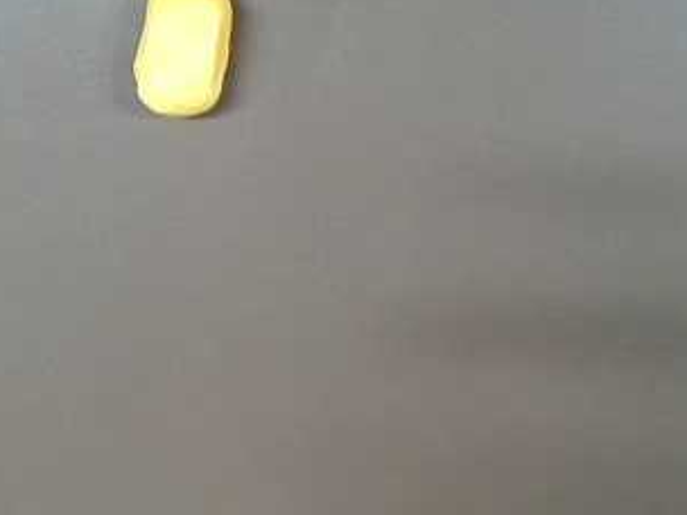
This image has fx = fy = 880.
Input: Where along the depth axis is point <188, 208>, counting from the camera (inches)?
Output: 23.9
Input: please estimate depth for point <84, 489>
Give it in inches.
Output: 25.6
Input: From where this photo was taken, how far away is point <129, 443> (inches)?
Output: 25.3
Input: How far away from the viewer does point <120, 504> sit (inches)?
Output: 25.7
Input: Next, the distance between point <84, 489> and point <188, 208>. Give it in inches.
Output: 9.1
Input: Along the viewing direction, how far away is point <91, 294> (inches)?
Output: 24.4
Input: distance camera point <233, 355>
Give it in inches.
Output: 24.7
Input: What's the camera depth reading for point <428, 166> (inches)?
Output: 23.5
